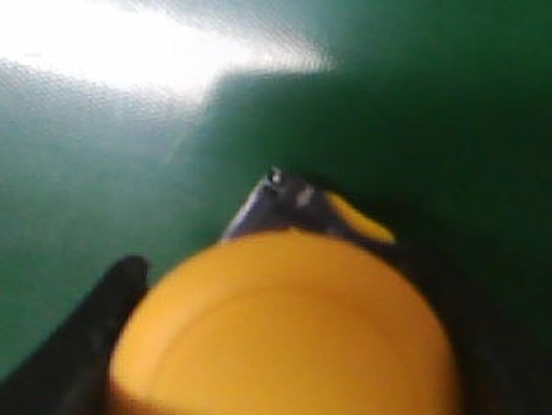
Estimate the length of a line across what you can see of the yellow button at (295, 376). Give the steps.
True size ≈ 3.5 cm
Opposite edges: (110, 376), (456, 376)
Size in pixels = 456 − 110 = 346 px
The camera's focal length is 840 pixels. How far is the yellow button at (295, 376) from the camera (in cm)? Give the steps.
Distance from the camera = focal length × true size ÷ size in pixels = 840 × 3.5 ÷ 346 = 8.5 cm
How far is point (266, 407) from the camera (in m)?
0.08
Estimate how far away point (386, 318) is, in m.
0.09
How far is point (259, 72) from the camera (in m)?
0.17
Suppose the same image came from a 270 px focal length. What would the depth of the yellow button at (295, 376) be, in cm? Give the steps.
Distance from the camera = focal length × true size ÷ size in pixels = 270 × 3.5 ÷ 346 = 2.7 cm
